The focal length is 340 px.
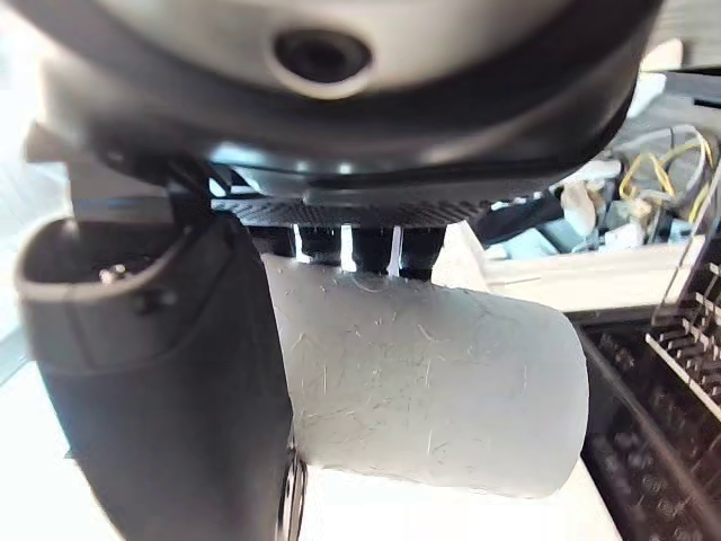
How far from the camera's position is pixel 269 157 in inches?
2.05

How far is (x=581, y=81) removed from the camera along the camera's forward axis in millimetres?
47

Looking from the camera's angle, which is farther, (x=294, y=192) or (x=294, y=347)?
(x=294, y=347)

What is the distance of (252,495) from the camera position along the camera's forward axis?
0.07m

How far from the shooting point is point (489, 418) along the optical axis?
9.8 cm

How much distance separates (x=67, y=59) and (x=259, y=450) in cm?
6.8

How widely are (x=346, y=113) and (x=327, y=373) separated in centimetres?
7.0

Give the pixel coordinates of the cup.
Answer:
[429,382]

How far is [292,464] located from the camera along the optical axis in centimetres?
8.7

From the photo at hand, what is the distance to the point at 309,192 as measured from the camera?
6.0 cm

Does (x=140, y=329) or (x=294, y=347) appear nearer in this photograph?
(x=140, y=329)

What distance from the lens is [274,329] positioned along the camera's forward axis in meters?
0.07

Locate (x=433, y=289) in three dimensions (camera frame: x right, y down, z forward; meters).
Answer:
(0.025, 0.002, 0.113)

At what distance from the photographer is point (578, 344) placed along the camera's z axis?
0.11 meters

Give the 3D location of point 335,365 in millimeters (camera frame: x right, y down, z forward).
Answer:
(-7, 24, 97)

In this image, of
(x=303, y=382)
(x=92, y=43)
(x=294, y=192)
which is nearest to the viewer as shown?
(x=92, y=43)

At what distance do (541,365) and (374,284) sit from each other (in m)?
0.06

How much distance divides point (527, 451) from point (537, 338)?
0.03m
